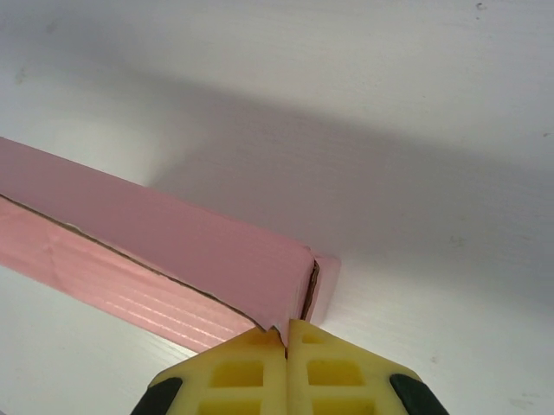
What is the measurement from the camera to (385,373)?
6.4cm

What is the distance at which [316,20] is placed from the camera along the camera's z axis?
0.22m

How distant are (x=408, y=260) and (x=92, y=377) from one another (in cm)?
23.2

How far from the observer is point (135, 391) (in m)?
0.23

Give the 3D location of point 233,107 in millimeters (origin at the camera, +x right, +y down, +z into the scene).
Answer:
(-31, -68, 230)

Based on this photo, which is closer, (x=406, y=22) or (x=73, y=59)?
(x=406, y=22)

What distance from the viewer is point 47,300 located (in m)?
0.26

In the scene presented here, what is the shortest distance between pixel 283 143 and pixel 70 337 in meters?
0.21

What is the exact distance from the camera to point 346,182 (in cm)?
20.2

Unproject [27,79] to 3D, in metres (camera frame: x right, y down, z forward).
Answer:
(-0.222, -0.113, 0.295)

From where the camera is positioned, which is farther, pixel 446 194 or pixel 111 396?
pixel 111 396

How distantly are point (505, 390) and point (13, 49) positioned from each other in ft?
1.46

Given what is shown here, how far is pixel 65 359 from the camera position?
0.819ft

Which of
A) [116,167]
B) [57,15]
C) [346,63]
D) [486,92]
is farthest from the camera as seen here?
[57,15]

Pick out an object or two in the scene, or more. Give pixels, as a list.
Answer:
- paper box (174,229)

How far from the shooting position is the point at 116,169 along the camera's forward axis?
0.25m

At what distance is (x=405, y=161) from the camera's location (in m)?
0.19

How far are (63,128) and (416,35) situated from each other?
0.894 ft
